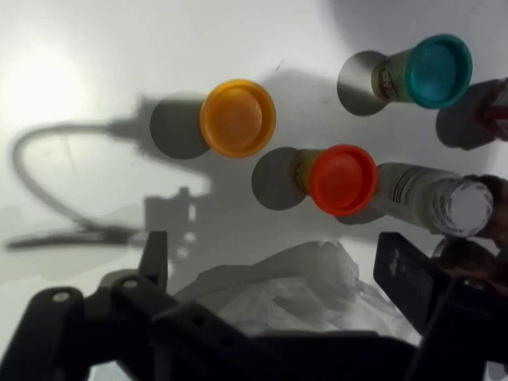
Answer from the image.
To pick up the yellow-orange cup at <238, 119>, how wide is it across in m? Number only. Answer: 0.050
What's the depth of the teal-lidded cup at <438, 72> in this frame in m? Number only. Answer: 0.282
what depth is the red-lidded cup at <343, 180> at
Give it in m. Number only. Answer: 0.281
